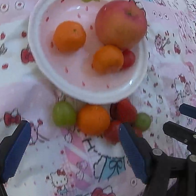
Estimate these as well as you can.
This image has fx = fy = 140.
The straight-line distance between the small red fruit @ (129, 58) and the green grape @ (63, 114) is 129mm.
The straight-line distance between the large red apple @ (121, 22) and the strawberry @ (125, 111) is 119mm.
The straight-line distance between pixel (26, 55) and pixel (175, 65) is 295mm.
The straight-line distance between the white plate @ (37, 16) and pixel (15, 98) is 111mm.
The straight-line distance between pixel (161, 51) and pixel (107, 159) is 237mm.
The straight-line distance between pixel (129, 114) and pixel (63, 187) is 132mm.
